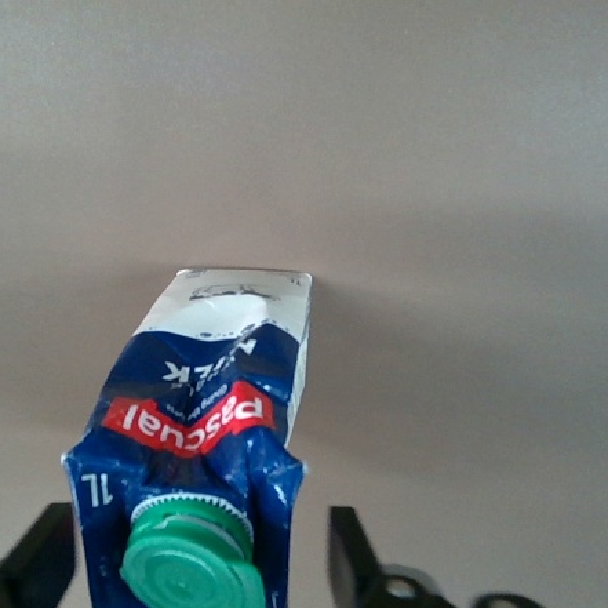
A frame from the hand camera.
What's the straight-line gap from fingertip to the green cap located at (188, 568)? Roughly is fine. Around 2 inches.
